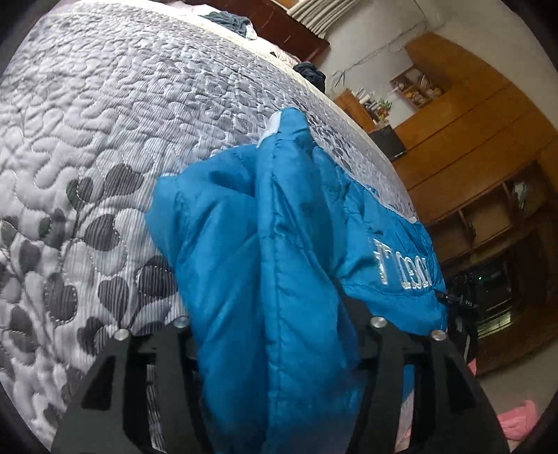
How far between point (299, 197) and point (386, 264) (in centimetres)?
14.9

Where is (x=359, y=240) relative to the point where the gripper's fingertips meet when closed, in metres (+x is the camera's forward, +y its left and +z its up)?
(0.041, -0.066, 0.028)

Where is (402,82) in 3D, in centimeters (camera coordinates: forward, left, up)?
(229.1, -184.9, 226.1)

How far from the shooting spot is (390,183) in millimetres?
631

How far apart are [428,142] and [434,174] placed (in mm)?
360

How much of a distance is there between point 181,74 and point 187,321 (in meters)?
0.279

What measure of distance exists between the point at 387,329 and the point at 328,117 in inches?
21.44

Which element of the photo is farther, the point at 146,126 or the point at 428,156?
the point at 428,156

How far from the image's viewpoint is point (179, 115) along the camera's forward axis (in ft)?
0.562

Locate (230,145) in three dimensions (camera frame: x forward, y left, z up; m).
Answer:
(0.206, 0.051, 0.089)

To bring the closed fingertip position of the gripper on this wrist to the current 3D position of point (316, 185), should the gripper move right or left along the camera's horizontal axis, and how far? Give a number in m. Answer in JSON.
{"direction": "right", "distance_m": 0.022}

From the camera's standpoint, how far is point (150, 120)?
14.4 centimetres

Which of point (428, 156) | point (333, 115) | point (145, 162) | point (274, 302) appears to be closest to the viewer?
point (274, 302)

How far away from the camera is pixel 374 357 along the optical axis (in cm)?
6.3

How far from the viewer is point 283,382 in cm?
6.9

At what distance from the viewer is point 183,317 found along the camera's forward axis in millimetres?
83

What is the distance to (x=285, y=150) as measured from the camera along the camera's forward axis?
0.126m

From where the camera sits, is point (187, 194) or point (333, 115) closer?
point (187, 194)

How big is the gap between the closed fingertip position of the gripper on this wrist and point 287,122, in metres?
0.122

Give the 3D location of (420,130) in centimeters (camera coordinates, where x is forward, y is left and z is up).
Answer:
(169.3, -144.1, 104.6)

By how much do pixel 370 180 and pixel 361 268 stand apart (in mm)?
344

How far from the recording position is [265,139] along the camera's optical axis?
137 millimetres

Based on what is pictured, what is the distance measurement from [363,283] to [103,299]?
180mm

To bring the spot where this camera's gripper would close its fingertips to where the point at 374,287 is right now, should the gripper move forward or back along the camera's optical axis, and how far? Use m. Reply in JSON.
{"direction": "forward", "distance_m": 0.036}

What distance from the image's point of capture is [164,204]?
0.088 meters

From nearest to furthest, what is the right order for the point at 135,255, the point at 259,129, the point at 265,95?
the point at 135,255
the point at 259,129
the point at 265,95

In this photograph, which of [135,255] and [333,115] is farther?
[333,115]
